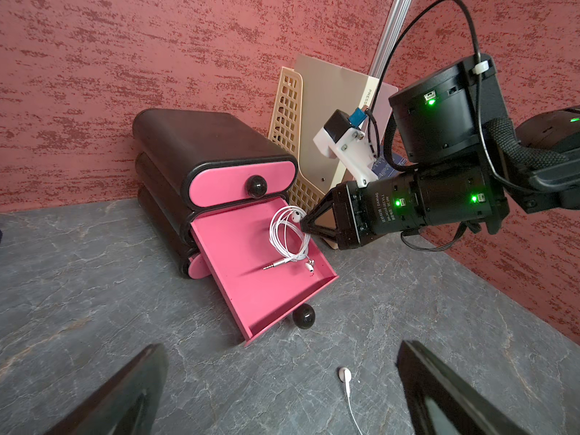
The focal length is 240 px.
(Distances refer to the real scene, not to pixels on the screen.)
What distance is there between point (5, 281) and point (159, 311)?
192 mm

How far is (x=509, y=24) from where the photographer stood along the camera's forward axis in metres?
0.55

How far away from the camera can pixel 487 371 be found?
0.39 meters

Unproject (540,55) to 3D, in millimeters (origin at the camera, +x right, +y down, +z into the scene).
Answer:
(521, -316, 521)

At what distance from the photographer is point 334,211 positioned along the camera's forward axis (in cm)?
27.2

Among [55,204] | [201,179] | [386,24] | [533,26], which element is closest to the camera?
[201,179]

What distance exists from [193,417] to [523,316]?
65.7 cm

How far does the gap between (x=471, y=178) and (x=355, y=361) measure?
0.874 ft

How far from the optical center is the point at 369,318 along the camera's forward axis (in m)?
0.41

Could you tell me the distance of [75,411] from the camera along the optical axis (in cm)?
6.2

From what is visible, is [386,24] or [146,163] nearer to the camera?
[146,163]

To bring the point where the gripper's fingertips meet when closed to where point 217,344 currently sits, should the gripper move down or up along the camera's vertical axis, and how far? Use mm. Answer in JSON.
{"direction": "down", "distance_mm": 102}

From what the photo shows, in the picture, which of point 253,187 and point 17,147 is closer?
point 253,187

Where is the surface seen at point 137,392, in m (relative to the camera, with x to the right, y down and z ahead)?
(-0.049, 0.052, 0.077)

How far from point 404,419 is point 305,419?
0.12 m

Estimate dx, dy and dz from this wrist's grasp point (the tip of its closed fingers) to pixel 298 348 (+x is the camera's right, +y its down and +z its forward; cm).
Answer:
(1.3, 11.9, 24.1)

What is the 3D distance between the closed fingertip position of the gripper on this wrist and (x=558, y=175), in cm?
20.9

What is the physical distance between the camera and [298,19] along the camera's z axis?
54.5 centimetres

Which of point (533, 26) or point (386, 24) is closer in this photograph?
point (533, 26)

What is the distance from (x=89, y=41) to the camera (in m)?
0.36

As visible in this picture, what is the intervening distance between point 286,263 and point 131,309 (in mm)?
216

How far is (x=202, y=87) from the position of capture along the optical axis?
494 mm

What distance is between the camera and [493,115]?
0.614 ft

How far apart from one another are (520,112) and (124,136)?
2.750ft

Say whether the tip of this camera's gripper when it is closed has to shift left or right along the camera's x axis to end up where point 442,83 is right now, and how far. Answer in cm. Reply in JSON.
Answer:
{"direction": "right", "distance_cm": 11.5}

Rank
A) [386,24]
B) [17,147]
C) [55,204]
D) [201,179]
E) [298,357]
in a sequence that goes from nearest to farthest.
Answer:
[201,179]
[298,357]
[17,147]
[55,204]
[386,24]

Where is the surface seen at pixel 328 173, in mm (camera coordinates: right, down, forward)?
(81, -88, 522)
